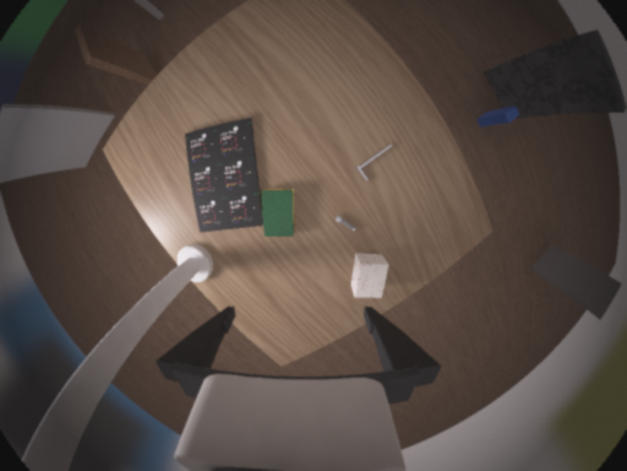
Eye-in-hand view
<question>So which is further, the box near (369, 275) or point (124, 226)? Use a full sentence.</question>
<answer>Between point (124, 226) and the box near (369, 275), the one that lies farther from the camera is point (124, 226).</answer>
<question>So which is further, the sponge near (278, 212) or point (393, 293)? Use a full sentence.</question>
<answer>Between point (393, 293) and the sponge near (278, 212), the one that lies farther from the camera is point (393, 293).</answer>
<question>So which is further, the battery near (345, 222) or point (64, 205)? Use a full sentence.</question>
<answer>Between point (64, 205) and the battery near (345, 222), the one that lies farther from the camera is point (64, 205).</answer>
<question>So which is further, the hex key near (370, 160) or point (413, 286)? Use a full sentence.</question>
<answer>Between point (413, 286) and the hex key near (370, 160), the one that lies farther from the camera is point (413, 286).</answer>
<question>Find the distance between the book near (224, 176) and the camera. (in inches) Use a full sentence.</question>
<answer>Looking through the camera, the book near (224, 176) is about 16.6 in away.</answer>
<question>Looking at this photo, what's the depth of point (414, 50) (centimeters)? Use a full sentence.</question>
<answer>Point (414, 50) appears at a camera distance of 104.7 cm.</answer>
